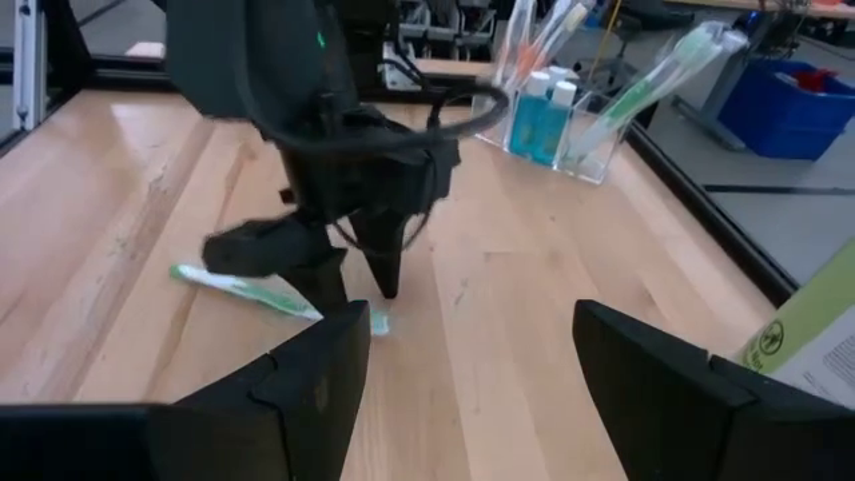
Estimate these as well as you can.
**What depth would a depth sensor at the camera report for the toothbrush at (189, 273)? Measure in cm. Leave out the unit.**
32.9

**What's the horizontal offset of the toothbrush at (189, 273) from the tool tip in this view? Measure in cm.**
left: 19.6

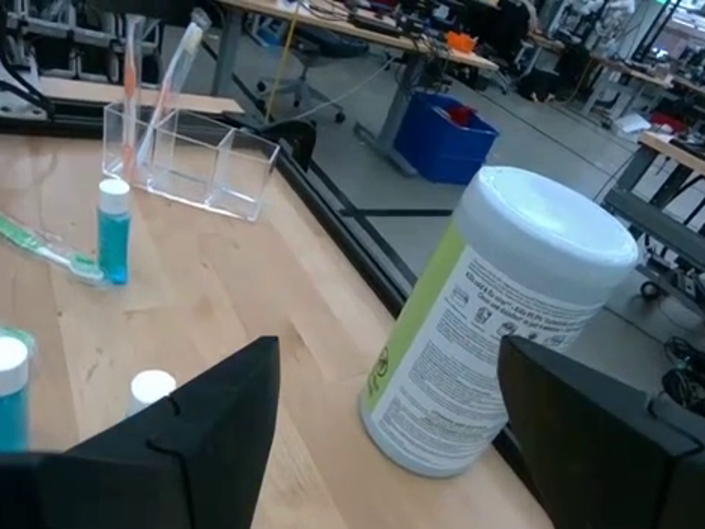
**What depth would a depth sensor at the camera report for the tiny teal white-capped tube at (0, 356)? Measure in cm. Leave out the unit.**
23.5

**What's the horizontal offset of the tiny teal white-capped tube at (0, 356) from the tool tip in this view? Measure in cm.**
left: 17.8

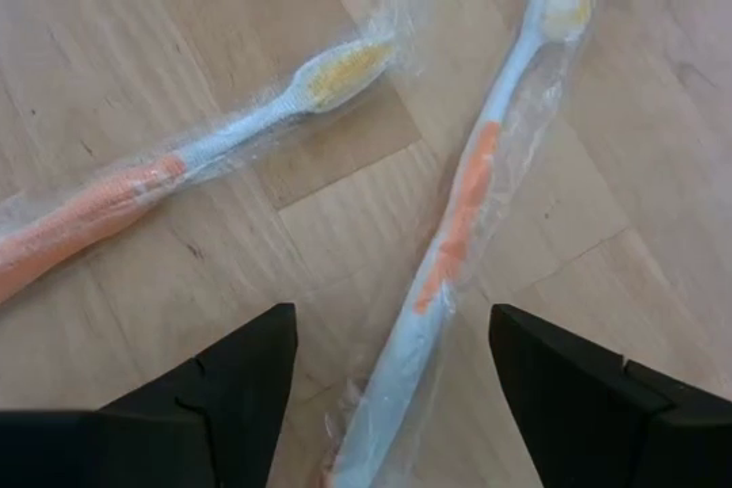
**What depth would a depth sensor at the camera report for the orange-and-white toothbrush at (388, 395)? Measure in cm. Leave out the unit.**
10.9

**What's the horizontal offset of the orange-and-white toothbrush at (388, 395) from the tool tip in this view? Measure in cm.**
left: 0.1

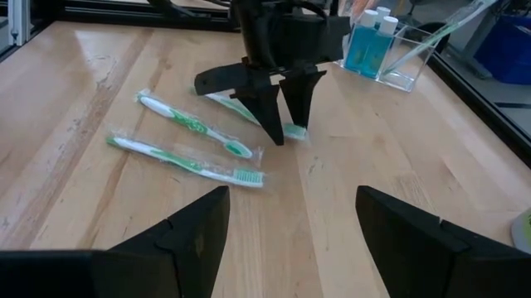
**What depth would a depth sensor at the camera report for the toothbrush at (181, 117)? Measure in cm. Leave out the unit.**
32.9

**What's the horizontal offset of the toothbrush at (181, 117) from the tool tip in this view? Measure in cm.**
left: 11.7

